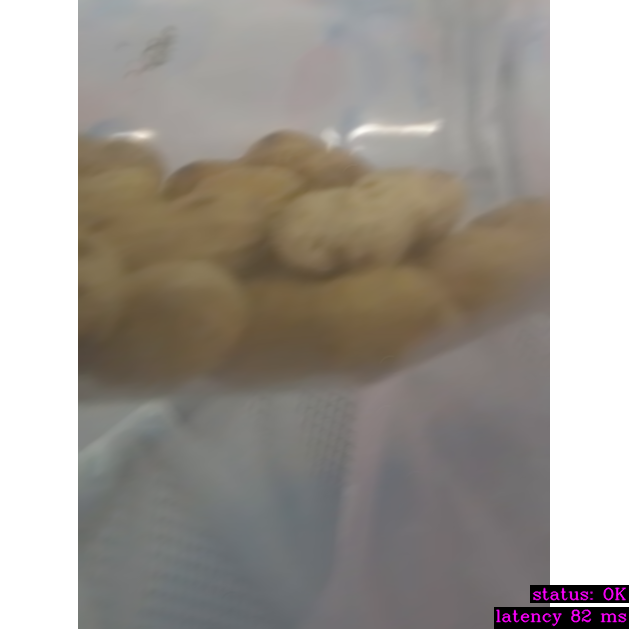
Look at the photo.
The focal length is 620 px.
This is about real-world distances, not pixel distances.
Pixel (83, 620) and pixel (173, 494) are 3.0 centimetres apart.
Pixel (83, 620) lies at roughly 15.3 centimetres from the camera.
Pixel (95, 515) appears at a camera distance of 16.4 centimetres.
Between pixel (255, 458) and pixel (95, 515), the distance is 4.0 centimetres.
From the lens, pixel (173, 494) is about 17.6 centimetres away.
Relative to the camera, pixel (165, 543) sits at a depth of 17.1 centimetres.
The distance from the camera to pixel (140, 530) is 16.9 centimetres.
